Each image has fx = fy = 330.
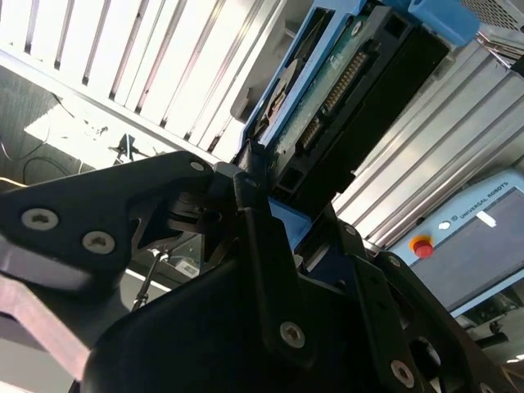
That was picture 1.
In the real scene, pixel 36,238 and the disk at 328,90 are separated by 98mm, point to point.
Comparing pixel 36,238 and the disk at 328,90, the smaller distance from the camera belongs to pixel 36,238.
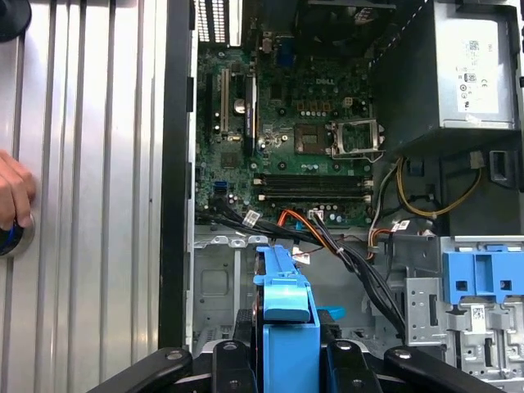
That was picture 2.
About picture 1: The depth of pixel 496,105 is 439mm.
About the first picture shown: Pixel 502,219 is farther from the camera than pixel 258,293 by 435mm.
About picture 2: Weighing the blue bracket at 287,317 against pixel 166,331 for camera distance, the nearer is the blue bracket at 287,317.
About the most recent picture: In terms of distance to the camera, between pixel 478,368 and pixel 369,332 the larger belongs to pixel 369,332.
